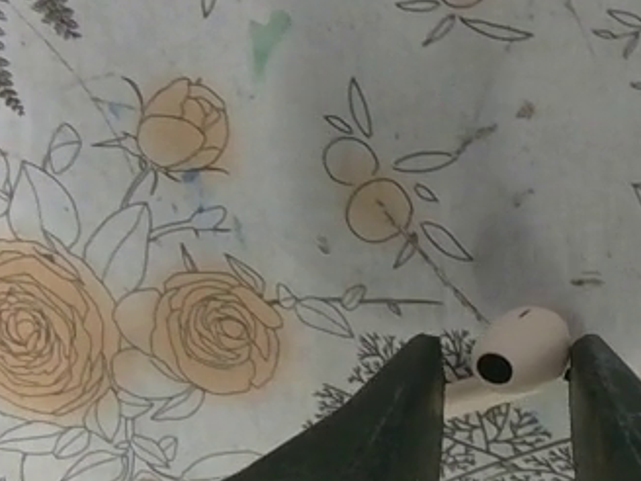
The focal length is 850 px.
> Check if the point at (43, 429) is closer to camera than the point at (239, 53).
(a) No (b) Yes
(a)
> Quick check: how far is the point at (522, 452) from the point at (43, 429)?
(a) 4.0 inches (b) 6.7 inches
(a)
> distance camera the point at (323, 294)
(a) 4.2 inches (b) 6.4 inches (c) 9.7 inches (d) 14.9 inches
(b)
> Estimate the real-world distance between the point at (477, 395) and the point at (559, 456).
0.8 inches
> Report the point-to-point distance between the point at (323, 294) and the point at (223, 149).
(a) 1.3 inches (b) 0.8 inches
(a)
> how far away is the point at (522, 452) from the camera in this shot
(a) 13.4 inches (b) 6.2 inches
(b)
